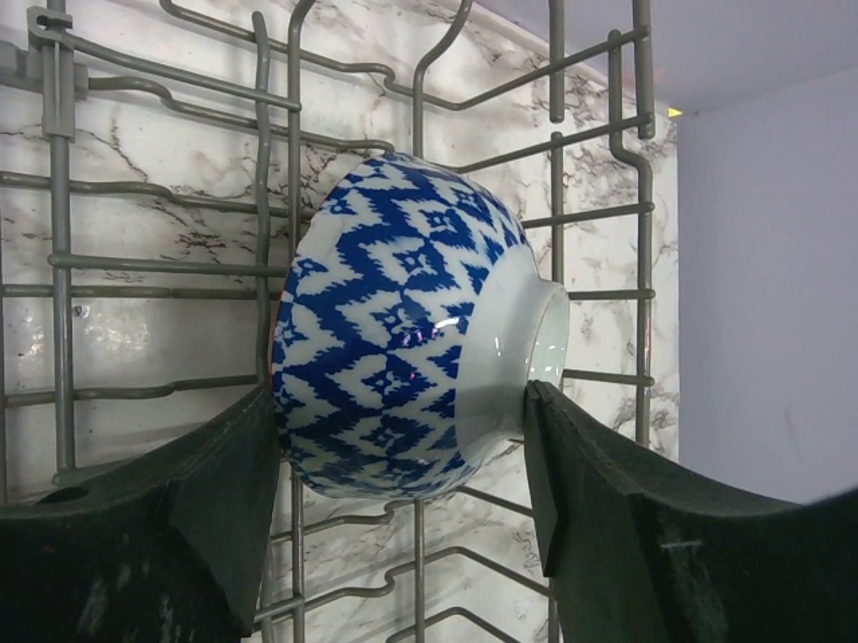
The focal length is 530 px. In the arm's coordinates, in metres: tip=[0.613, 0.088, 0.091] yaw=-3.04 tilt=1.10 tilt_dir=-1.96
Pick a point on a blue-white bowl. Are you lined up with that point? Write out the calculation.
Blue-white bowl: pixel (418, 320)
Going straight down, the gripper lands at: (412, 394)
Error right in the picture ≈ -0.015 m
Error up in the picture ≈ 0.020 m
Picture right, in the arm's axes = (cos(yaw), sin(yaw)) = (cos(-3.04), sin(-3.04)) = (-0.995, -0.101)
Picture up, in the arm's axes = (-sin(yaw), cos(yaw)) = (0.101, -0.995)
Move = error right · picture right + error up · picture up = -0.015 · (-0.995, -0.101) + 0.020 · (0.101, -0.995) = (0.017, -0.018) m
Target = tip + move = (0.613, 0.088) + (0.017, -0.018) = (0.630, 0.070) m
Distance to move = √(0.017² + (-0.018)²) = 0.025 m
Lined up (within 0.02 m)? 0.025 ≥ 0.02, so no
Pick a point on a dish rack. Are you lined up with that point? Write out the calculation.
Dish rack: pixel (58, 77)
Going straight down, the gripper lands at: (412, 394)
Error right in the picture ≈ -0.078 m
Error up in the picture ≈ 0.086 m
Picture right, in the arm's axes = (cos(yaw), sin(yaw)) = (cos(-3.04), sin(-3.04)) = (-0.995, -0.101)
Picture up, in the arm's axes = (-sin(yaw), cos(yaw)) = (0.101, -0.995)
Move = error right · picture right + error up · picture up = -0.078 · (-0.995, -0.101) + 0.086 · (0.101, -0.995) = (0.086, -0.078) m
Target = tip + move = (0.613, 0.088) + (0.086, -0.078) = (0.699, 0.010) m
Distance to move = √(0.086² + (-0.078)²) = 0.116 m
Lined up (within 0.02 m)? 0.116 ≥ 0.02, so no
